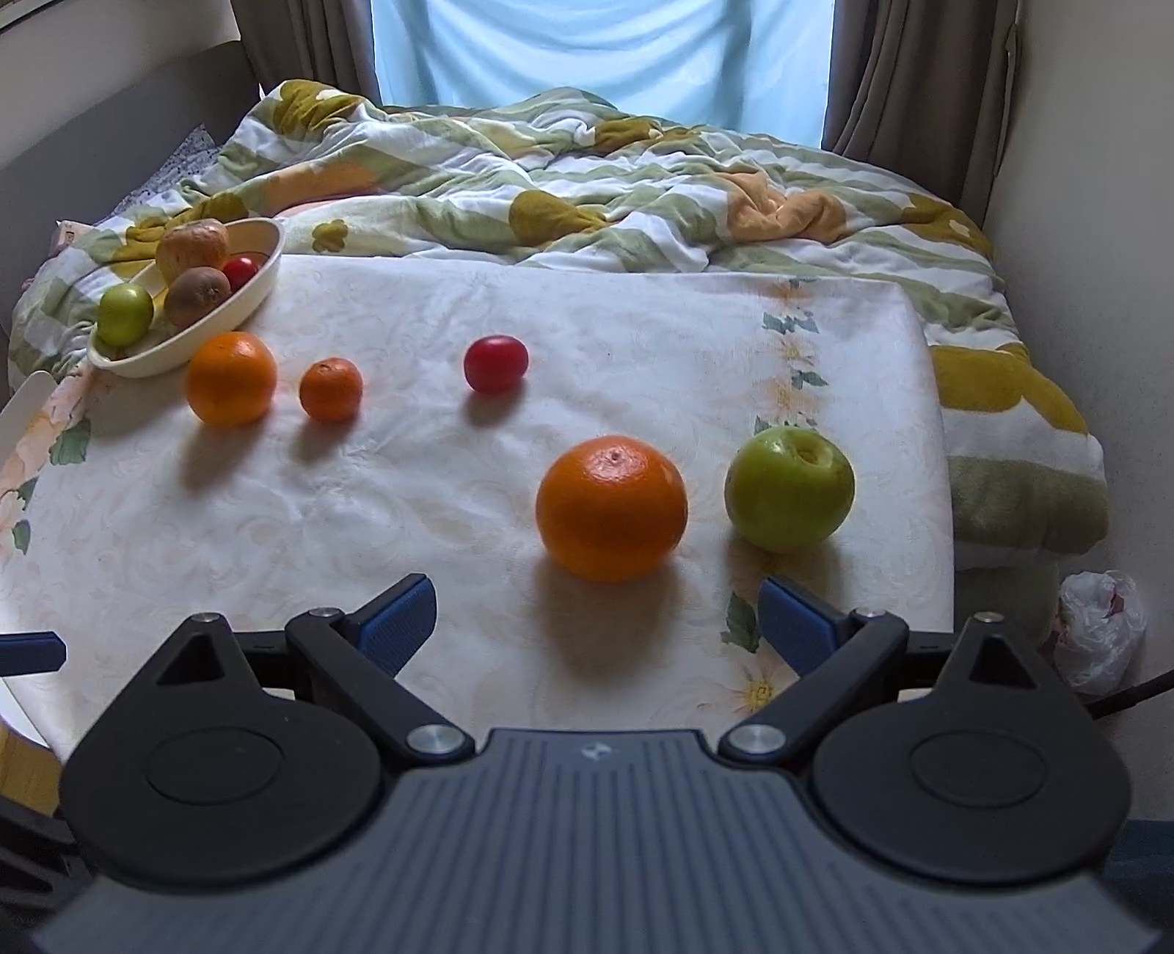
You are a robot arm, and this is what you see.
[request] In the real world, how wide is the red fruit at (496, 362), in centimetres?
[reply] 3.3 centimetres
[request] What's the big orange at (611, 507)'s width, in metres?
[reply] 0.057 metres
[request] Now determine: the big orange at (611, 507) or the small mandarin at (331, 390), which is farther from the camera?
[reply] The small mandarin
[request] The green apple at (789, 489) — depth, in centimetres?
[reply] 19.0 centimetres
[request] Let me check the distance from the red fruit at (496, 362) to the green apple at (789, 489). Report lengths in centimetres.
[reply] 15.3 centimetres
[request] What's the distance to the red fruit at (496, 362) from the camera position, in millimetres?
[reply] 267 millimetres
